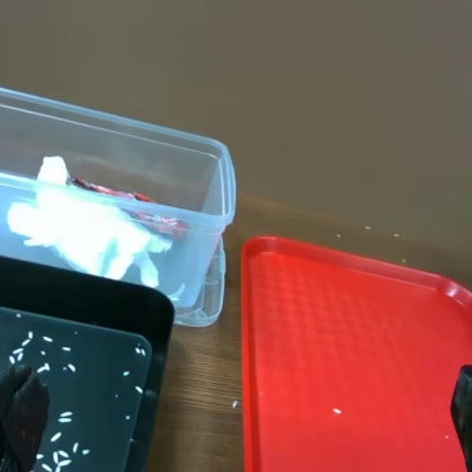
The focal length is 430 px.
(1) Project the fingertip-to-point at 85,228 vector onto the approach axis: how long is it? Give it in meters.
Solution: 0.213 meters
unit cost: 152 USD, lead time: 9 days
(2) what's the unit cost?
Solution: 152 USD
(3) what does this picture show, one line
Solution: A wrist-camera view of a dark tray with white grains, a red tray and a clear plastic container on a brown wood-look surface.
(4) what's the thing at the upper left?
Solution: a clear plastic container
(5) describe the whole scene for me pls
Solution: A dark tray with scattered white grains sits at the lower left, and a red tray with a grain or two on it is on the right. Behind the dark tray is a clear plastic container holding something crumpled and white plus something red. It's all on a brown wood-look surface, with a few more grains scattered on it and black gripper parts at the left and right edges.
